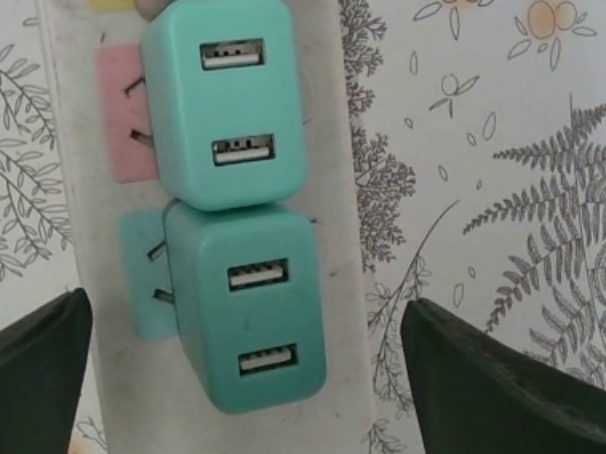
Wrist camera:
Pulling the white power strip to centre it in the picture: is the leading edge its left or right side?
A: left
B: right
B: right
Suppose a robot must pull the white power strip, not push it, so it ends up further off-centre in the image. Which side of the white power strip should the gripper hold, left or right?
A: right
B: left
B: left
